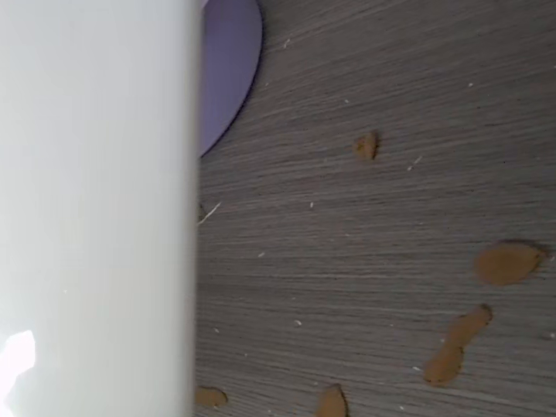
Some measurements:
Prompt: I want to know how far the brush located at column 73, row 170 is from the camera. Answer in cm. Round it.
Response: 6

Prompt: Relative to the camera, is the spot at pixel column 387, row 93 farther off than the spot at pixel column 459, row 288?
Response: yes

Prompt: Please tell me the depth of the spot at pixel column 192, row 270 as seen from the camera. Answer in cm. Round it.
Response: 7

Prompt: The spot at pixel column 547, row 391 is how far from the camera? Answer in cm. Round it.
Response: 26

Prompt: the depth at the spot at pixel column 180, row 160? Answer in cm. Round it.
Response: 6

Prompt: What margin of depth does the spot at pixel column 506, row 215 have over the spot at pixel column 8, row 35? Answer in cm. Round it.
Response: 24

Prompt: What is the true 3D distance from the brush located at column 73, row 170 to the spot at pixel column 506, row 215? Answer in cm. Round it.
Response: 27

